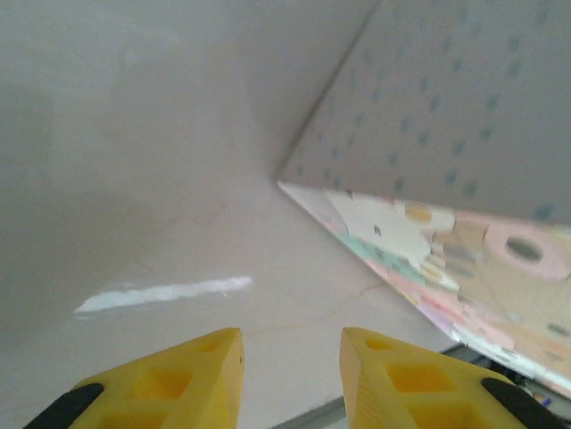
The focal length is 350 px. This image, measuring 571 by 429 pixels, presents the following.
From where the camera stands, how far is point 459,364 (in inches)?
2.72

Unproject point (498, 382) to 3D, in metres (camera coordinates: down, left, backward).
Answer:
(0.030, -0.038, -0.062)

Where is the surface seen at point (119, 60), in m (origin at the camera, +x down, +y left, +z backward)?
(-0.043, 0.047, -0.098)

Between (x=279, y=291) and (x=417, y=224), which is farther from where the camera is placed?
(x=279, y=291)

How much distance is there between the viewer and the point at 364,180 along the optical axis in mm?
103

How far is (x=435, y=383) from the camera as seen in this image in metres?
0.069

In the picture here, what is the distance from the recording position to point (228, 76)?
120mm

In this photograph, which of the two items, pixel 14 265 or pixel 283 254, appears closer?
pixel 14 265

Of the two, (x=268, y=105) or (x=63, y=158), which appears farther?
(x=268, y=105)

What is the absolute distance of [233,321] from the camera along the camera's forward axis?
143 mm

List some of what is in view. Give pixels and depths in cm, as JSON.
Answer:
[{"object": "smooth table", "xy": [135, 224], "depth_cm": 11.1}]

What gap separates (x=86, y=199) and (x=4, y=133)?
0.081 feet

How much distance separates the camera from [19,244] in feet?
0.304

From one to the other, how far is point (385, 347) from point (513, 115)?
5.9cm

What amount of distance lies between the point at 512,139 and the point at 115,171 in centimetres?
10.4

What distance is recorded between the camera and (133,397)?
2.41 inches

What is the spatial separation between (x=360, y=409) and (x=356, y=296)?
0.124m

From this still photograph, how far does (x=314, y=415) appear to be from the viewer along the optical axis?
19.0 centimetres
